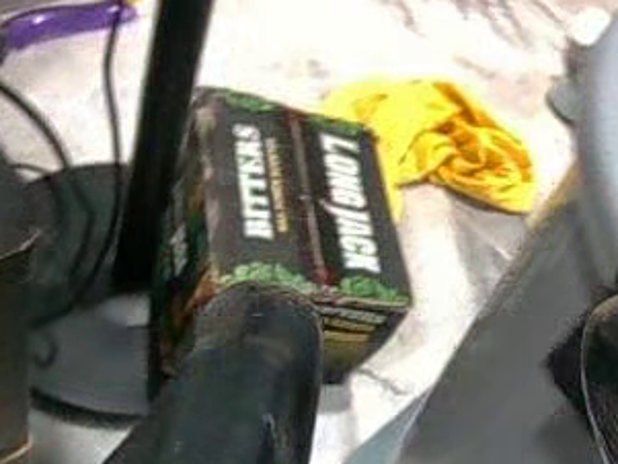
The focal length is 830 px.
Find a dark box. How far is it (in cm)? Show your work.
Pixel: (278, 196)
Endpoints: (163, 237), (397, 237)
Size in pixels = 397 - 163 = 234 px
Actual size ≈ 23.7 cm
Depth = focal length · actual size / size in pixels = 830 · 23.7 / 234 = 84.1 cm
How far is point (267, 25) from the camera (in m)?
1.19
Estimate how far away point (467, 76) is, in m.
1.31
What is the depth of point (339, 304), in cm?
77.9
